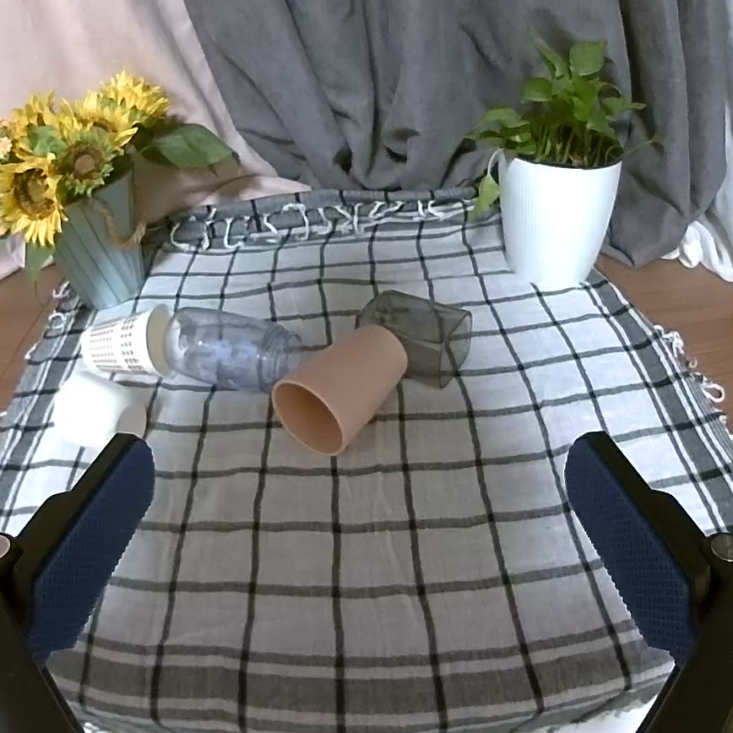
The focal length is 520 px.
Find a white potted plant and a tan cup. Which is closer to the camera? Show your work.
White potted plant: pixel (560, 153), depth ≈ 52.0 cm
Tan cup: pixel (334, 393), depth ≈ 37.9 cm
Comparison: 37.9 < 52.0
Closer: tan cup
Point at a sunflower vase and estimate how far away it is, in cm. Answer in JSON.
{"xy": [100, 256], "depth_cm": 56.4}
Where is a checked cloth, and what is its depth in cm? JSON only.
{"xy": [415, 591], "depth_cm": 30.3}
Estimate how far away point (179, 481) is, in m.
0.391
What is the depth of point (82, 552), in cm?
7.4
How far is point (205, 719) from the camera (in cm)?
22.9
